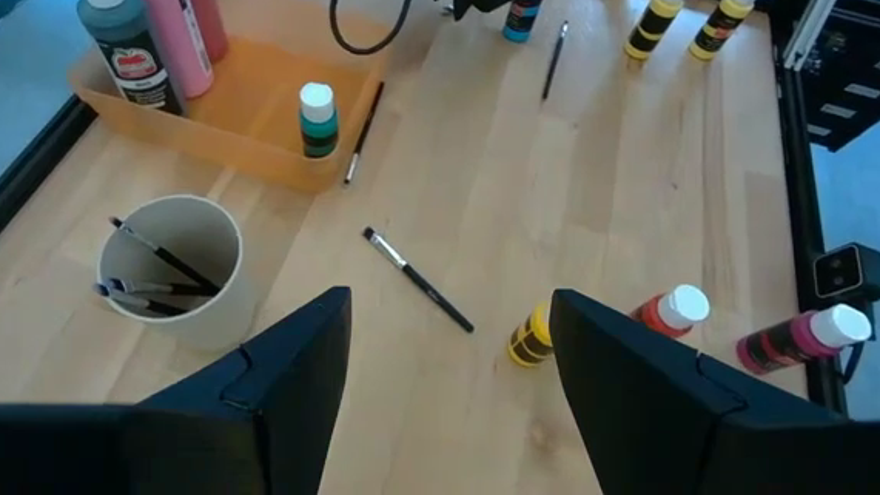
What direction, left or right, puts the gripper in line with the white cap at (839, 324)? Answer: Should be right.
Should the TCP slide left or right to align with the cup? Answer: Left.
How far is the cup in front of your fingers, counting only the direction they point? A rough figure will do. Answer: Estimated 9in.
How much higher or lower than the tool line is the white cap at (839, 324), as seen by the wrist camera? A rough figure will do. Answer: Estimate: 5in down.
What distance is the white cap at (839, 324) from the camera at? A rough figure will do. Answer: Its depth is about 14in.
